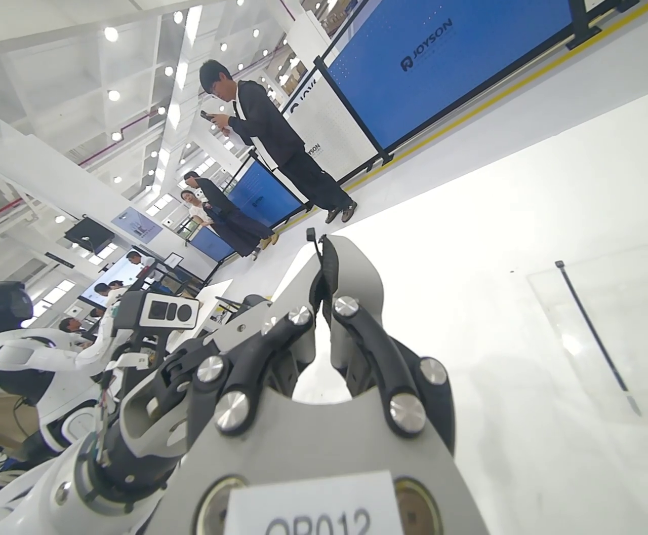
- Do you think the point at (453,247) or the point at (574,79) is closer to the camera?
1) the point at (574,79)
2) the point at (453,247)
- 2
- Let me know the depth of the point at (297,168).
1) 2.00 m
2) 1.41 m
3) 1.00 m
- 1
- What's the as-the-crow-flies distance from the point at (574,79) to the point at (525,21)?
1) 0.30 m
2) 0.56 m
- 2
